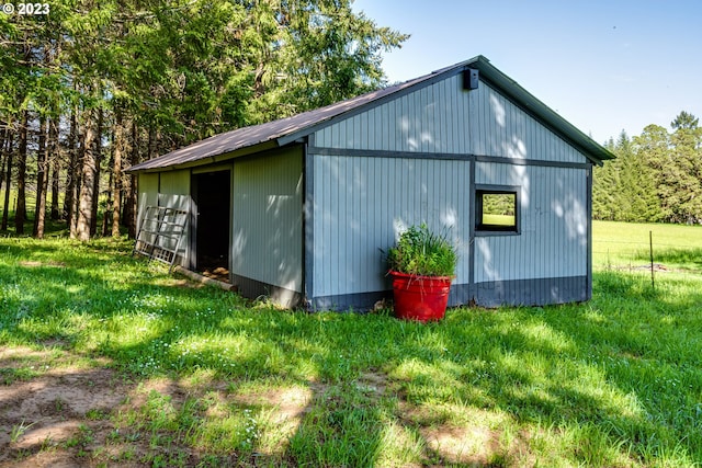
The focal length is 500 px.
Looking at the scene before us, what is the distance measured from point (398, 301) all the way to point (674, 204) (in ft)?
194

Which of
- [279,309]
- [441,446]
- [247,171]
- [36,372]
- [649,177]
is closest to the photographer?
[441,446]

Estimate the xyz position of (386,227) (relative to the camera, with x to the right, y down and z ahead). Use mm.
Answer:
(538, -99, 7594)

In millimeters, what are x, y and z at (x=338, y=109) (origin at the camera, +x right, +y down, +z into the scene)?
(-201, -1996, 8023)

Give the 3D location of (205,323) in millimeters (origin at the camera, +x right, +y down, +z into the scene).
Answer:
(-1683, 1041, 5820)

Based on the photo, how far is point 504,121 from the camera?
28.3 ft

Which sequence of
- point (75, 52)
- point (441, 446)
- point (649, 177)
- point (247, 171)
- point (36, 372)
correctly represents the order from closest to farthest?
1. point (441, 446)
2. point (36, 372)
3. point (247, 171)
4. point (75, 52)
5. point (649, 177)

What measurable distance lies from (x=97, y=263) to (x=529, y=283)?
356 inches

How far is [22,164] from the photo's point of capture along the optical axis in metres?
16.2

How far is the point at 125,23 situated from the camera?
44.2ft

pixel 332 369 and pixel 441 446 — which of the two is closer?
pixel 441 446

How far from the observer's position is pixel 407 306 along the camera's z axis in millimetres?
6848

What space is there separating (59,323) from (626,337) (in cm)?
658

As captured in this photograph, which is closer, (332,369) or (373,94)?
(332,369)

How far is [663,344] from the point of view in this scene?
5.94 m

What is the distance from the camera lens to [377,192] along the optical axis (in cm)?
751

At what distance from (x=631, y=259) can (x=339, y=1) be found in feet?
47.9

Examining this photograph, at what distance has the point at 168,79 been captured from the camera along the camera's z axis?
1423 cm

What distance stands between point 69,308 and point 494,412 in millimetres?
5128

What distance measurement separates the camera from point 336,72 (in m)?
17.7

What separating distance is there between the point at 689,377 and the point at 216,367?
14.2ft

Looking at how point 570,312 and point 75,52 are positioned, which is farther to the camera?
point 75,52

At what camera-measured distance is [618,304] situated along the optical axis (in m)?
8.84
